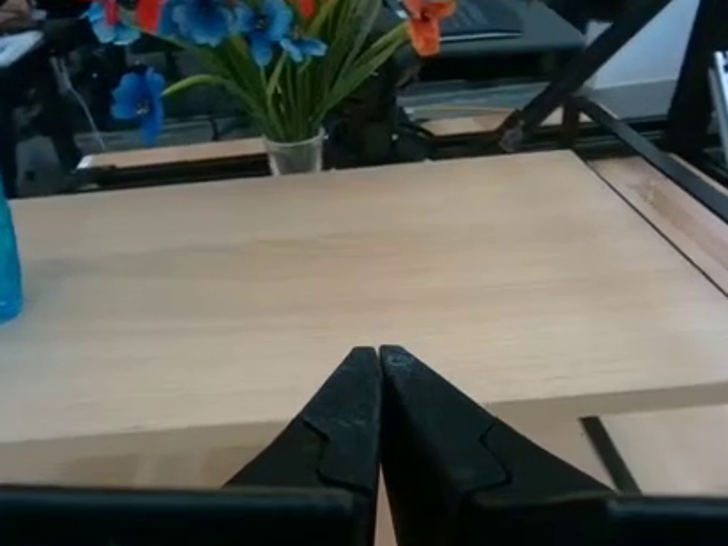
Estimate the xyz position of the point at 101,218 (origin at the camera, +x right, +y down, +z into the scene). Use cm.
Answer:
(-15.1, -3.2, 31.6)

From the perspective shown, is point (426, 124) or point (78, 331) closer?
point (78, 331)

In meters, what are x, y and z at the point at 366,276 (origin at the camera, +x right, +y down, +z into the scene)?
(0.000, 0.002, 0.261)

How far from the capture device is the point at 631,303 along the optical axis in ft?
0.79

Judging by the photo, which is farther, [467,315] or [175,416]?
[467,315]

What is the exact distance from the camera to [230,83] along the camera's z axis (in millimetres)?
371

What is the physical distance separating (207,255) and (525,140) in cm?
51.0

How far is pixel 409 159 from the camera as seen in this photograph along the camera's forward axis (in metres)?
0.67

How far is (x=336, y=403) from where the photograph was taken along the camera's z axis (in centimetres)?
7.9

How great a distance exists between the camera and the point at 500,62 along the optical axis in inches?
36.40

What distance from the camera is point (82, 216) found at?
31.8 cm

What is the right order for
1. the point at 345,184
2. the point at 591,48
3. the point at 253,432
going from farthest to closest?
the point at 591,48 > the point at 345,184 > the point at 253,432

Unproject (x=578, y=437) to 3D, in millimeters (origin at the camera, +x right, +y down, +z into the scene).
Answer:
(133, 103, 373)

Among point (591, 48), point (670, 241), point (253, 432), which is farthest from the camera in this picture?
point (591, 48)

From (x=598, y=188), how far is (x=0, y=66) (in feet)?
6.07

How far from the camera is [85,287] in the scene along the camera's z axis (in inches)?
10.18

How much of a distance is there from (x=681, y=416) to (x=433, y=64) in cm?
68.3

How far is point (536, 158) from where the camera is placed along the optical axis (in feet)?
1.19

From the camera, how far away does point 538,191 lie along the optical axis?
32.5 centimetres

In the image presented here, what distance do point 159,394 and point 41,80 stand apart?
7.275 feet

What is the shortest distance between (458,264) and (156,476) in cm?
23.1

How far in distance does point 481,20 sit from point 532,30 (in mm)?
88

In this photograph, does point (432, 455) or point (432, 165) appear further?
point (432, 165)
